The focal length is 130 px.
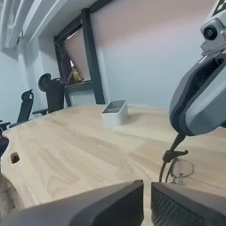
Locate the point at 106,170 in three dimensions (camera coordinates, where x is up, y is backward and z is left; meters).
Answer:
(-0.139, -0.316, 0.020)

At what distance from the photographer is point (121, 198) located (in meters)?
0.079

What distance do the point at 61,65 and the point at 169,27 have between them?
183.5 cm

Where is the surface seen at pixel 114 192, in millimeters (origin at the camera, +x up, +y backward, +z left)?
(-55, -86, 1)

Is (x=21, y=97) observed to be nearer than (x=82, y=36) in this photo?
No

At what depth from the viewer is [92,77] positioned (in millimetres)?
1607

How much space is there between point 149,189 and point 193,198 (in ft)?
0.613

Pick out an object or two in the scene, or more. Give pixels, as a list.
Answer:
- glasses (181,169)

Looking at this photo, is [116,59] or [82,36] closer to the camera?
[116,59]

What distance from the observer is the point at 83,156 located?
0.403 meters

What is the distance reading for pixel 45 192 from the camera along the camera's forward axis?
0.919 feet

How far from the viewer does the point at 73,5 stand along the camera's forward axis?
1282 millimetres

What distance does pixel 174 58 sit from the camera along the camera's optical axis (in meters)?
0.942

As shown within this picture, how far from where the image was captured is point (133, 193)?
0.090 m

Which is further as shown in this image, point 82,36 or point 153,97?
point 82,36

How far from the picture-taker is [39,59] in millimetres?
2060

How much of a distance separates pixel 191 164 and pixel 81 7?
1.822m

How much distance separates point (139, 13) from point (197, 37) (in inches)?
22.65
